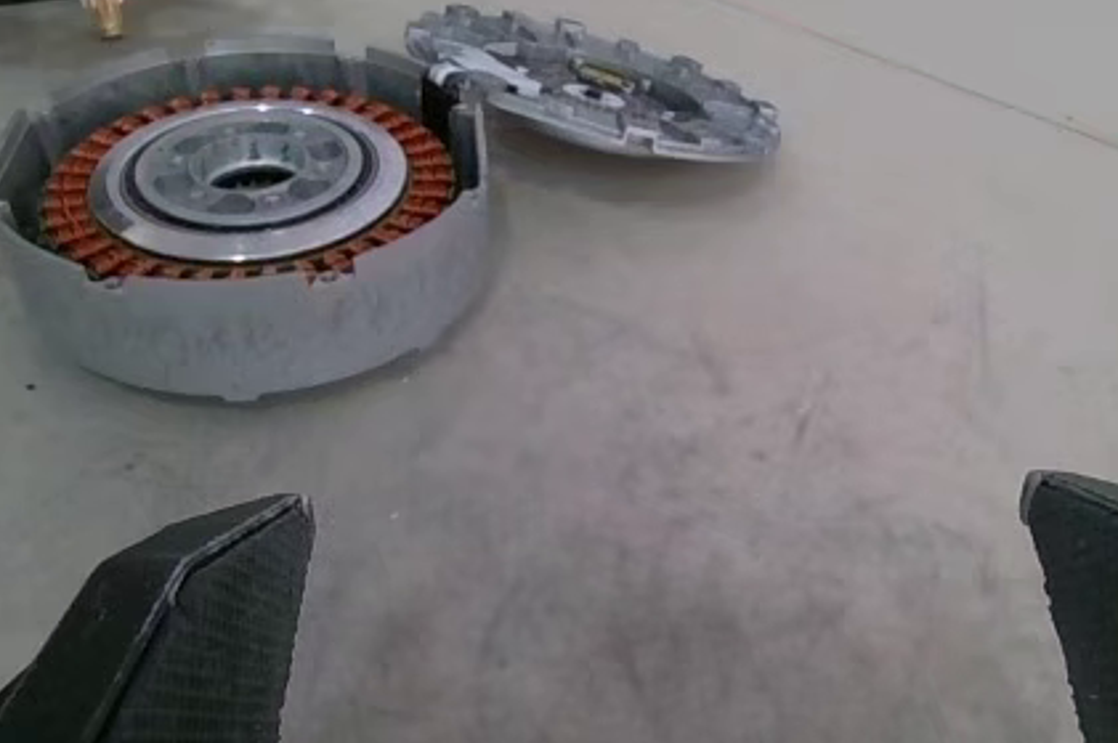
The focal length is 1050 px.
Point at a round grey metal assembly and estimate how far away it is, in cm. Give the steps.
Pixel: (604, 94)
Edges: (408, 29), (777, 147)
Size in pixels = √((777 − 408)² + (147 − 29)²) = 387 px
True size ≈ 9.3 cm
Distance = focal length × true size ÷ size in pixels = 1050 × 9.3 ÷ 387 = 25.2 cm
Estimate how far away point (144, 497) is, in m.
0.17
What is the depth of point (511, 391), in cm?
19.3
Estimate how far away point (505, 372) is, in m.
0.20
